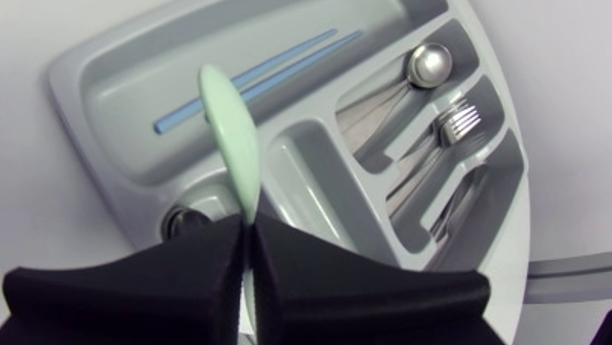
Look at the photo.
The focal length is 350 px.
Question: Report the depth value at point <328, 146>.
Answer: About 20.2 centimeters.

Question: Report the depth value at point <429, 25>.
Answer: About 27.1 centimeters.

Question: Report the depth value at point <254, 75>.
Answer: About 22.4 centimeters.

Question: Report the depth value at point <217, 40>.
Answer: About 21.4 centimeters.

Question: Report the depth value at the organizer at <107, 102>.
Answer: About 16.9 centimeters.

